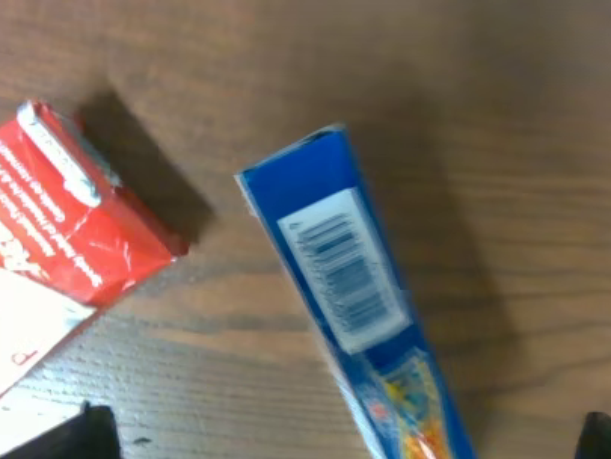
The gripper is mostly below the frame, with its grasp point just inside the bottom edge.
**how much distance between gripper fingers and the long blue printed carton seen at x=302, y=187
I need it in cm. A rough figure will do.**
6 cm.

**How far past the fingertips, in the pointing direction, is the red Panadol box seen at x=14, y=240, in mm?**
74 mm.

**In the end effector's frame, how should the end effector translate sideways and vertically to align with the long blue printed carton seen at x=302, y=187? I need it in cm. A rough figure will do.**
1 cm left, then 4 cm up.

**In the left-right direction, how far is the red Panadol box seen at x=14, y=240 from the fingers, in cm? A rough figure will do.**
11 cm left.

